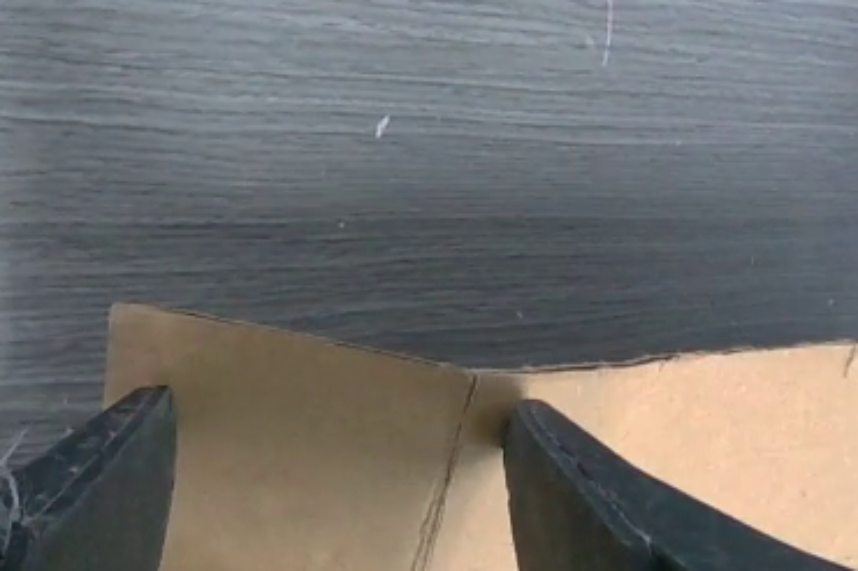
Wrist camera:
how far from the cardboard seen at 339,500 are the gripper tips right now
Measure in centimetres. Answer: 1.8
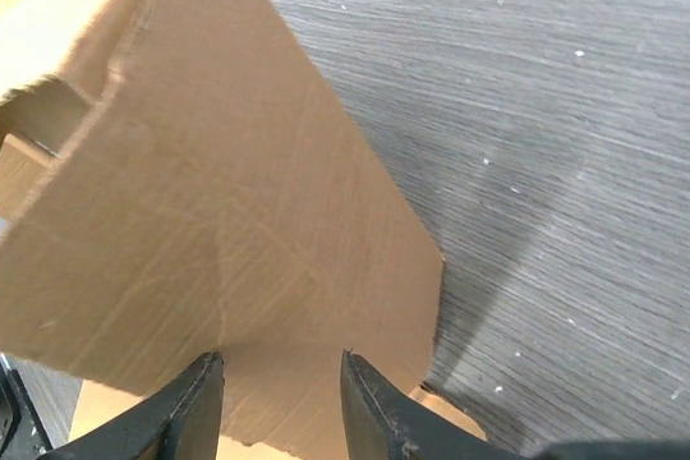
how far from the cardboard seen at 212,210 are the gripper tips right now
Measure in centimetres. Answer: 5.0
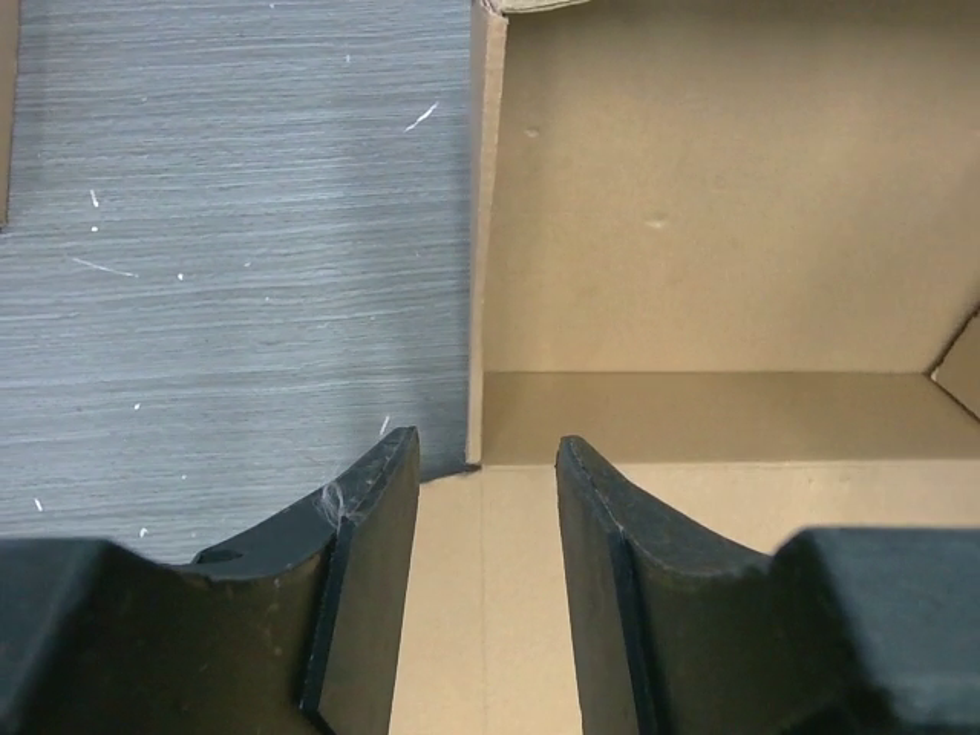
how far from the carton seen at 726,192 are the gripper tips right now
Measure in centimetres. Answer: 17.5
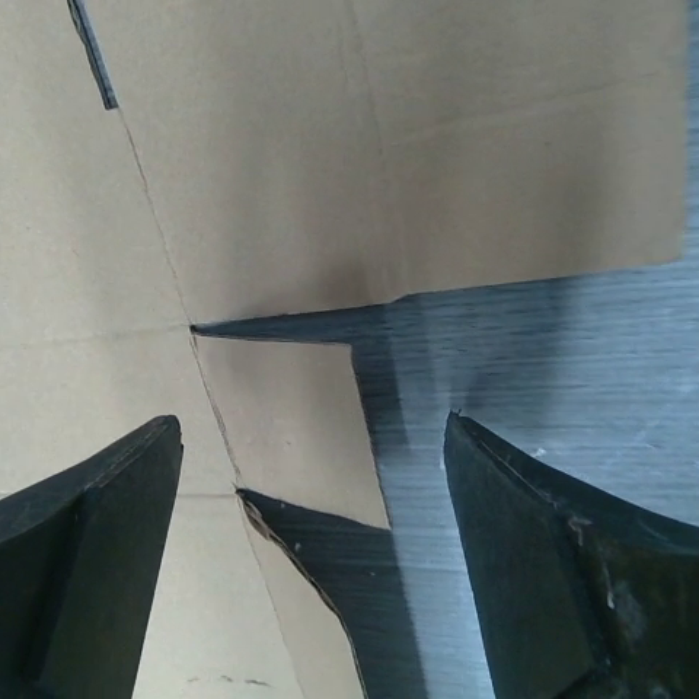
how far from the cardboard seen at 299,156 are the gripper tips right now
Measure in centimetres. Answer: 6.7
